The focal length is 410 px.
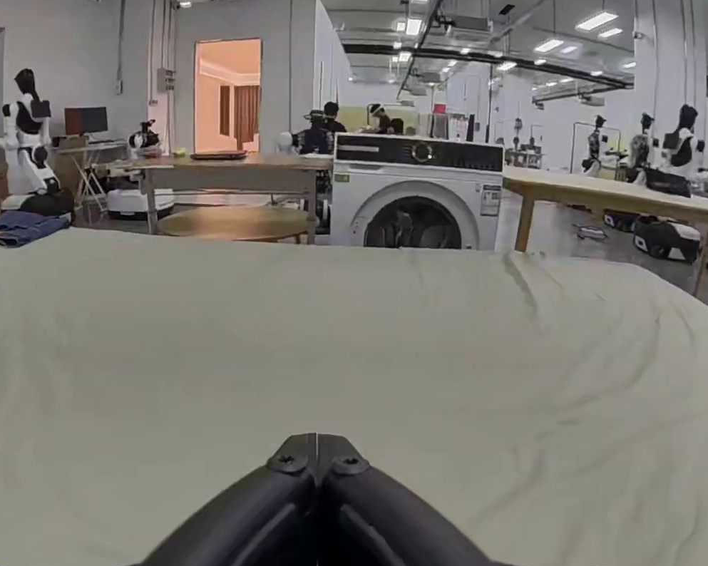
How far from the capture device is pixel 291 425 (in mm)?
371

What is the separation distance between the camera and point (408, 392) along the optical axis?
435mm

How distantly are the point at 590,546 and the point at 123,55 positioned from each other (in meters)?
6.87

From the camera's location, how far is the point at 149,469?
0.956 ft

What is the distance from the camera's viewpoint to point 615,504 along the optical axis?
10.83 inches

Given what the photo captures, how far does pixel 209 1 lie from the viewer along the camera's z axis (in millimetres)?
5186

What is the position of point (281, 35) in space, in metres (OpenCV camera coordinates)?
(-1.048, -3.800, 5.409)

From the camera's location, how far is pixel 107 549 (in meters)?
0.21

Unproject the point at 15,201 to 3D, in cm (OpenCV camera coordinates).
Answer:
(-304.6, -70.8, 274.9)

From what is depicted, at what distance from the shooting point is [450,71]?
7.10m

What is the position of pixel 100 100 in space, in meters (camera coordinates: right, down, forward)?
(-3.725, -2.699, 4.795)

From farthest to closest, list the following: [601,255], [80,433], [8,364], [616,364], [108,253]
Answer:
[601,255] → [108,253] → [616,364] → [8,364] → [80,433]

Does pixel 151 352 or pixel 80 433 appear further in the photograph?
pixel 151 352

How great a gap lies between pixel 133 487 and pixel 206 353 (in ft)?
0.73

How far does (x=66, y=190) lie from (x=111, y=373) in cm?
378.0

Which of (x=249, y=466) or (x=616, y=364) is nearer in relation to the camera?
(x=249, y=466)

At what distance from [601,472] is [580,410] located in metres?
0.10

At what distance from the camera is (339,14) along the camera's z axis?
23.897 ft

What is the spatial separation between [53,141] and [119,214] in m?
1.99

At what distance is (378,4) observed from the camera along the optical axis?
706.6 centimetres

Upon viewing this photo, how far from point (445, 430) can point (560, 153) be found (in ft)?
25.59

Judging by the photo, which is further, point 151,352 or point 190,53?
point 190,53

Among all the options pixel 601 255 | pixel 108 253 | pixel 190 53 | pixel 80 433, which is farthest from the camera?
pixel 190 53
